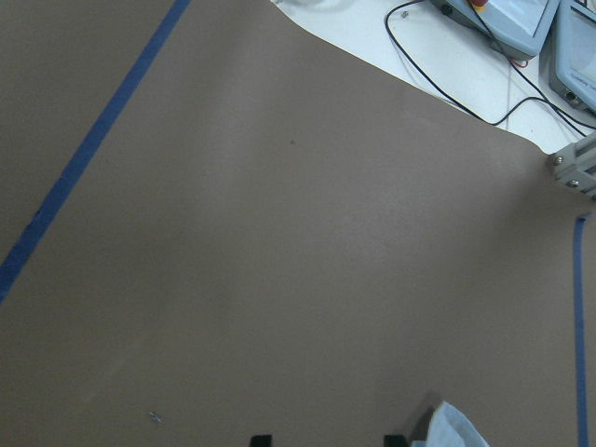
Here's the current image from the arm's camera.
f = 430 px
From the lens, the surface at (x=67, y=52) is about 292 mm away.
The depth of the surface at (x=576, y=117) is 652 mm.
The z-distance from the camera to the surface at (x=344, y=198) is 323 mm.
The camera sees the surface at (x=575, y=426) at a depth of 318 mm.
Along the camera's viewing axis, the surface at (x=173, y=418) is 231 mm out.
